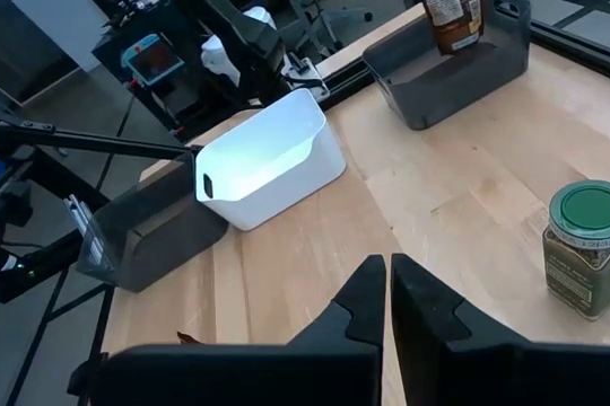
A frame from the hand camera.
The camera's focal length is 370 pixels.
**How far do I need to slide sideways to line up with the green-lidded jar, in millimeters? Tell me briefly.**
About 126 millimetres to the right.

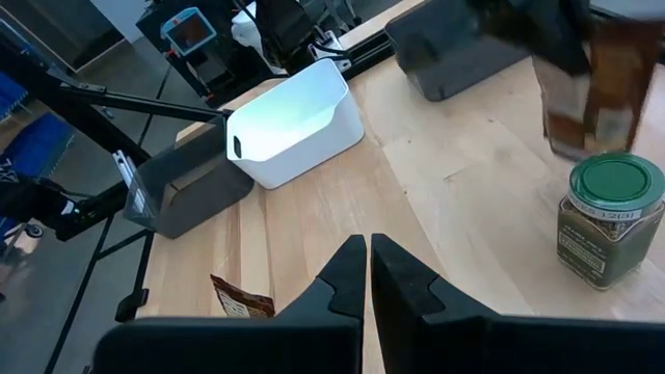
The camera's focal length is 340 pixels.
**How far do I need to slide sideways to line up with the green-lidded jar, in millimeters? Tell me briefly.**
About 147 millimetres to the right.

